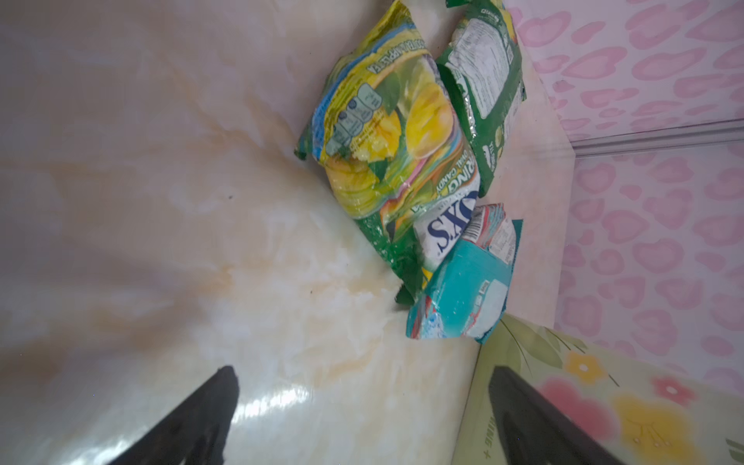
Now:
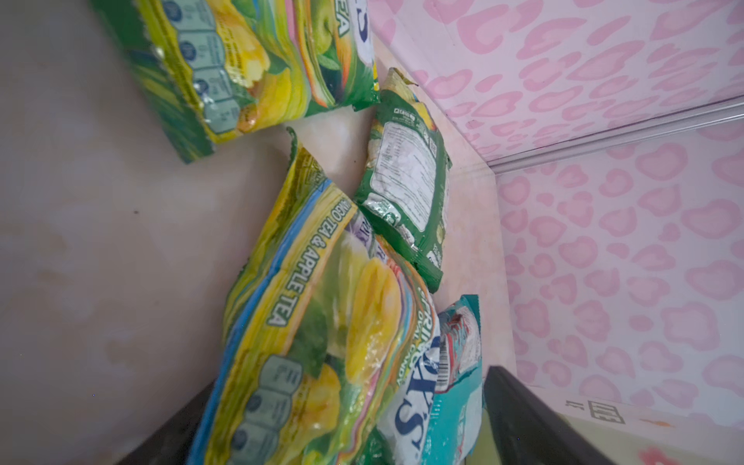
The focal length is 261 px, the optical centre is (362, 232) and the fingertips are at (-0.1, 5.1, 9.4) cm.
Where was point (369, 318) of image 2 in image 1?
[426, 112]
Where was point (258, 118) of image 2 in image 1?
out of view
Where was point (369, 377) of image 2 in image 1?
[419, 157]
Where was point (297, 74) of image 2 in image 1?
out of view
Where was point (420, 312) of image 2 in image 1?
[465, 152]
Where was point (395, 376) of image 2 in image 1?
[436, 181]
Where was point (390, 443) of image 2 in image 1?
[420, 238]
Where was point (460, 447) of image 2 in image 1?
[475, 316]
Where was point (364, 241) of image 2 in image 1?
[434, 71]
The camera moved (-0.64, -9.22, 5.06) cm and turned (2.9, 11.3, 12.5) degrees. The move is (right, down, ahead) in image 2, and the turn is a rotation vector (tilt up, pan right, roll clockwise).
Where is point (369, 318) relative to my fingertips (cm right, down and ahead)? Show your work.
Match in image 1: (426, 112)
Lens distortion: small
Corrected for the turn = (426, 112) rotated by (-2.9, -11.3, -12.5) degrees = (348, 125)
Disparity in y = 125 − 318 = -193 px
Pixels from centre = 125 − 232 = -107 px
Depth = (focal length × move down − pixels from centre × move ahead) ÷ disparity = (261 × (-9.22) − (-107) × 5.06) ÷ (-193) = (-2406.42 − (-541.42)) ÷ (-193) = -1865 ÷ (-193) = 9.7 cm
Right of the camera ≈ 0.3 cm
Down from the camera ≈ 3.0 cm
From the fingertips = (right, down, depth) − fingertips = (0.3, 3.0, 9.7) − (-0.1, 5.1, 9.4) = (0.4, -2.1, 0.3) cm
Between the fingers? maybe
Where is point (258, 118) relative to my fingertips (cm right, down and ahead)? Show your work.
Match in image 1: out of view, so can't triangulate
Estimated depth ≈ 9.5 cm
Right of the camera ≈ -3.8 cm
Down from the camera ≈ -3.9 cm
From the fingertips = (right, down, depth) − fingertips = (-3.8, -3.9, 9.5) − (-0.1, 5.1, 9.4) = (-3.7, -9.0, 0.1) cm
Between the fingers? no
